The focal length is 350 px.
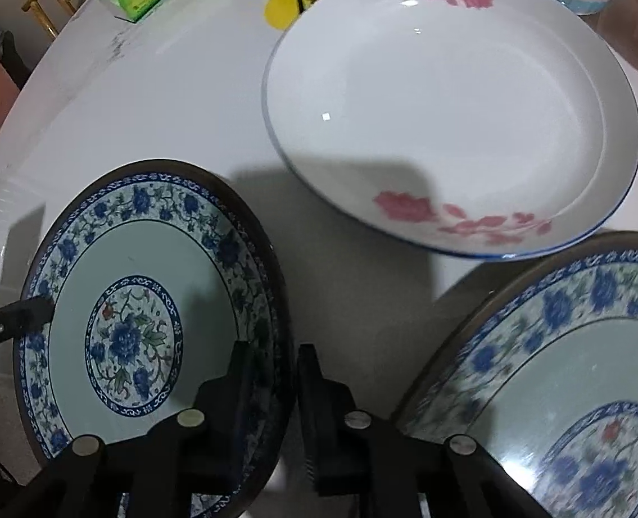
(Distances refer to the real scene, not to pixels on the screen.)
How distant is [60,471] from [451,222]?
139mm

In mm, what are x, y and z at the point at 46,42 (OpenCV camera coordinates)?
(-1591, -1352, 1285)

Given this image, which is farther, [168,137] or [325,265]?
[168,137]

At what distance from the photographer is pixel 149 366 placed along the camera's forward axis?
0.470 feet

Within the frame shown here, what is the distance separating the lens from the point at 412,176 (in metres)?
0.140

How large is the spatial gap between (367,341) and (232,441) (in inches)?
2.82

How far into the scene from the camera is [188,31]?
0.232 metres

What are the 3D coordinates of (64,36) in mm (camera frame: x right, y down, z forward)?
(-438, -409, 396)

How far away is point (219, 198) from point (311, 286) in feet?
0.176

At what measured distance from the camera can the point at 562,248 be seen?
0.293 feet

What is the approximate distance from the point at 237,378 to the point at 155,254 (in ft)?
0.300

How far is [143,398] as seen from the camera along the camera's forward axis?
139mm

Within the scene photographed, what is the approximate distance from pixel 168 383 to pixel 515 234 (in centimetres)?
15.3

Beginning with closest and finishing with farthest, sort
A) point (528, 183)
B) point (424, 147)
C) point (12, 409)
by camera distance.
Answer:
point (528, 183) → point (424, 147) → point (12, 409)

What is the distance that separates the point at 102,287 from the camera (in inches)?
6.37

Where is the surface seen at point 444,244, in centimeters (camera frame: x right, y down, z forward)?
(4.0, -0.5, 10.5)

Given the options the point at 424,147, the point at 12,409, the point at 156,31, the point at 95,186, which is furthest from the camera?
the point at 156,31

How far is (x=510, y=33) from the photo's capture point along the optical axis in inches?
5.27

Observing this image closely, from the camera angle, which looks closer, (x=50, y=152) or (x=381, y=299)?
(x=381, y=299)

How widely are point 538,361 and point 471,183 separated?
7.5 cm

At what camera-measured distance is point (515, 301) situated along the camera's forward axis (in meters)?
0.098

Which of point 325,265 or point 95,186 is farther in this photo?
point 95,186

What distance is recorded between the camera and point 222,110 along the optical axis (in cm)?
18.7
